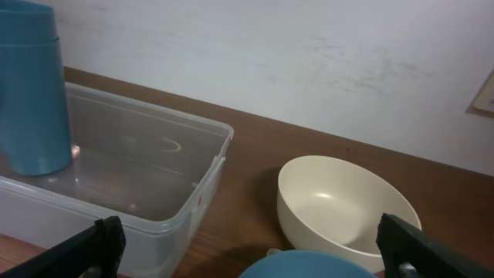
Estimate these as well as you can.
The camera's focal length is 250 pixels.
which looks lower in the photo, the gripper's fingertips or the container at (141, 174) The gripper's fingertips
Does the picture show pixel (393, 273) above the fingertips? No
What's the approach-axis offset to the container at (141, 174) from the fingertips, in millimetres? Around 239mm
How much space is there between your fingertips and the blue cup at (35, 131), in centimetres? Around 32cm
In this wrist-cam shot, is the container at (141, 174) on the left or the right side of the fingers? Left
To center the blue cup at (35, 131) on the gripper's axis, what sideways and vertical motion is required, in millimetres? 251mm left and 44mm down
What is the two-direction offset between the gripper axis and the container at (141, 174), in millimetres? 153mm left and 131mm down
